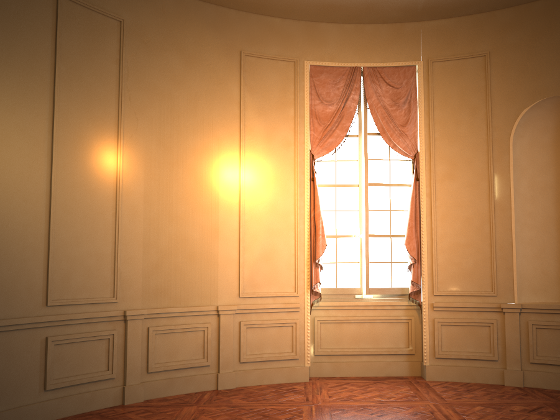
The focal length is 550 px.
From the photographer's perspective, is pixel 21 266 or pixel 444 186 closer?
pixel 21 266

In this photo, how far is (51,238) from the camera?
4.92 meters

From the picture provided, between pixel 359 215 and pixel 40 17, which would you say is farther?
pixel 359 215

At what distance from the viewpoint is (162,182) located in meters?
5.83

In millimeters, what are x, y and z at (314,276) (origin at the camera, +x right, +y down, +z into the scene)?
(394, 768, 6300)

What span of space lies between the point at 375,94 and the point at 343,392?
347 centimetres

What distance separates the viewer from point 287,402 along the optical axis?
17.1 ft

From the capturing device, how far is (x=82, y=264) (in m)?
5.17

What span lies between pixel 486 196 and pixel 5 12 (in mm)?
5005

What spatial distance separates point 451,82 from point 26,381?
5343 mm

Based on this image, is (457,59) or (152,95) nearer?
(152,95)

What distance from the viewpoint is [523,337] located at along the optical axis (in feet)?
19.0

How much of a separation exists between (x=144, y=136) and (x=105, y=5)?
1.30m

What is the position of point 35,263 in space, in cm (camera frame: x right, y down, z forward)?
(-205, 46, 479)

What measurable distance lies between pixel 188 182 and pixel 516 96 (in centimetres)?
378

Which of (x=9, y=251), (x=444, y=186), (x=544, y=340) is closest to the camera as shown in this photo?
(x=9, y=251)

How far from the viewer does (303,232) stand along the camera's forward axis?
6.42m

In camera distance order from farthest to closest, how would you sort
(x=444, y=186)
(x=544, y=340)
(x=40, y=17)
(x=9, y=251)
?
(x=444, y=186) > (x=544, y=340) > (x=40, y=17) > (x=9, y=251)

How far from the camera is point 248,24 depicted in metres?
6.52

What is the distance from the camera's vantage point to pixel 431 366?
20.1 ft

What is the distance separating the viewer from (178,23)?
20.0 feet

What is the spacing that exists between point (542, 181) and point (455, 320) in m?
1.91

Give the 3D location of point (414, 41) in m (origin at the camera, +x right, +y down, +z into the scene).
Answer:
(1.62, -2.03, 6.62)
